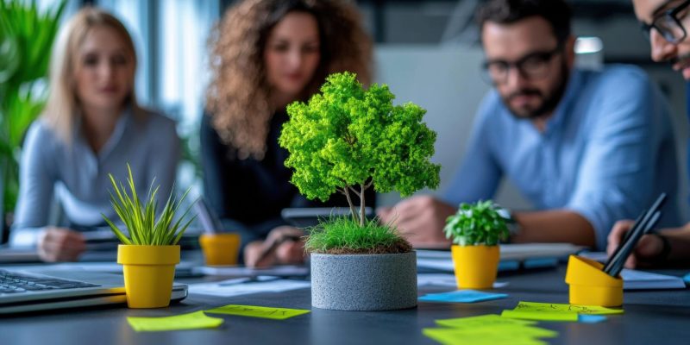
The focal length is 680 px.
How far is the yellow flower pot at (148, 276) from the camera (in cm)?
97.3
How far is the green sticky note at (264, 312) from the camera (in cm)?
93.1
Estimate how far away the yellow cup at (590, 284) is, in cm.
98.2
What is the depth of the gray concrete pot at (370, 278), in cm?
93.5
